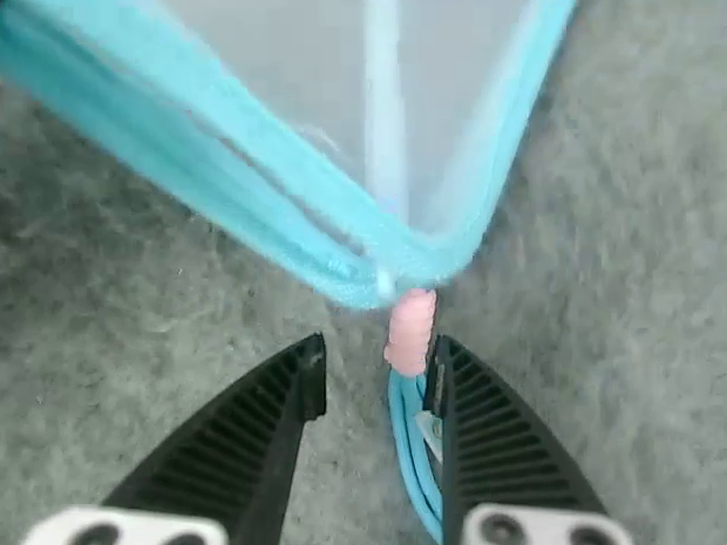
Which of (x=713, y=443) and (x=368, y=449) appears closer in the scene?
(x=368, y=449)

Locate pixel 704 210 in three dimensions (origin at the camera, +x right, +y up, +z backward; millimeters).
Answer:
(150, 27, -231)

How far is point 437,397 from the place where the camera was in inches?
4.68

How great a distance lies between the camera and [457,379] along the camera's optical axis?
11.5 centimetres

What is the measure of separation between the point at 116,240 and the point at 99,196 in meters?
0.016

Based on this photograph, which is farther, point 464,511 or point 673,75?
point 673,75

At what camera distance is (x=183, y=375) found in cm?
18.8

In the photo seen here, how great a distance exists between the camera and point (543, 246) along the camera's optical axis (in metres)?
0.216

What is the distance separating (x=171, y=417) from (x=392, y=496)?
0.287 ft

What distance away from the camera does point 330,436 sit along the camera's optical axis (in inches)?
7.83

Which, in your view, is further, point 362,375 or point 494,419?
point 362,375

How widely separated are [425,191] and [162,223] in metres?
0.096

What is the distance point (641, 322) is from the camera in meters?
0.225

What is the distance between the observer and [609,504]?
22.3cm

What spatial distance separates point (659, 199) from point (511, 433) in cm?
17.4

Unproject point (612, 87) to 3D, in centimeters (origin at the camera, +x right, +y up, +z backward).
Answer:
(10.4, 7.8, -22.1)

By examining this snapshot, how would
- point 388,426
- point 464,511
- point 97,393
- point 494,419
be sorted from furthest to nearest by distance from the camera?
point 388,426, point 97,393, point 494,419, point 464,511

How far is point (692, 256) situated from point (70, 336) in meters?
0.249

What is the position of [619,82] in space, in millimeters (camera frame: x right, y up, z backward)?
(108, 80, -221)

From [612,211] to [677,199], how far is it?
0.032 metres

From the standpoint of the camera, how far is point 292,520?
0.645ft

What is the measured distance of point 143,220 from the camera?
0.604 feet

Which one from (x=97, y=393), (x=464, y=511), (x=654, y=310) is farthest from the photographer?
(x=654, y=310)
